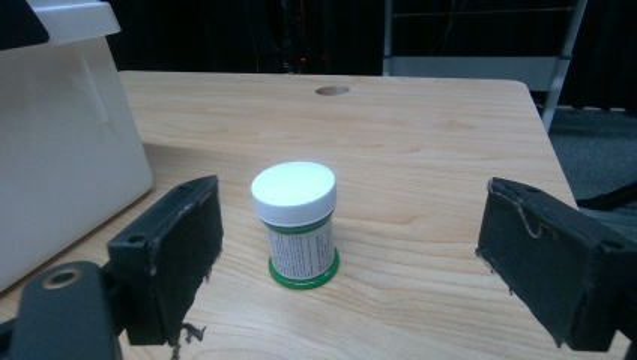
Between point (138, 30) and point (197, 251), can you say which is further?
point (138, 30)

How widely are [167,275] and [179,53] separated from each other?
2.340 meters

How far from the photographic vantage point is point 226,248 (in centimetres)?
19.9

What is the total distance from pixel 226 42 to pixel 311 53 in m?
0.538

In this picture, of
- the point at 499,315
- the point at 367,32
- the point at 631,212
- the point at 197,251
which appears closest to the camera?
the point at 197,251

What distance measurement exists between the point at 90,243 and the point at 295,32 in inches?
76.59

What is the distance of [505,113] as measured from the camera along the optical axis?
1.169 feet

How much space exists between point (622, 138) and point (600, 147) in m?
0.192

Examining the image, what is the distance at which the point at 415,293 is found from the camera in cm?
16.2

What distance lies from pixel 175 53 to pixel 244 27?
500mm

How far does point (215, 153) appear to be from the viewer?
0.318 m

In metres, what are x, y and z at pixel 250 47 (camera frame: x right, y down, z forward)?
(-0.418, -0.818, 2.008)

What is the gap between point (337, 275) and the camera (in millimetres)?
176

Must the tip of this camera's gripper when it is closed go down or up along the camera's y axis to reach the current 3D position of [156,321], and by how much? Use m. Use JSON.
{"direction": "down", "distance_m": 0.022}

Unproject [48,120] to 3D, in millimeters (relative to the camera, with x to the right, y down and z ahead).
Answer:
(-151, -33, 182)

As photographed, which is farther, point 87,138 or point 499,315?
point 87,138

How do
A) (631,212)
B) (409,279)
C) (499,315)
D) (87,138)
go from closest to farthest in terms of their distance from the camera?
(499,315)
(409,279)
(87,138)
(631,212)

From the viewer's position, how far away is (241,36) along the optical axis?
1986 mm

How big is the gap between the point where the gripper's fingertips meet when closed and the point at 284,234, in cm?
5.1

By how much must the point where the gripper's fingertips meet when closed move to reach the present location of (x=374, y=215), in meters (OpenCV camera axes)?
(0.029, 0.017, 0.105)

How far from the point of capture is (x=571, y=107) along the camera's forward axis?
1996 millimetres

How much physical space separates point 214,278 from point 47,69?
146mm

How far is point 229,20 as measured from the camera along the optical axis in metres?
1.947

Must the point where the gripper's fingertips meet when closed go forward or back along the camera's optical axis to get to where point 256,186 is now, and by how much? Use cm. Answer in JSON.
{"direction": "forward", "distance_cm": 4.3}

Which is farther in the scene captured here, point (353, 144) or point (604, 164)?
point (604, 164)

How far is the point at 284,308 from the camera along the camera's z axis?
160 millimetres

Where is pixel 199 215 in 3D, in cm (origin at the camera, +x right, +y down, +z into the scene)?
(-2.9, 0.9, 8.1)
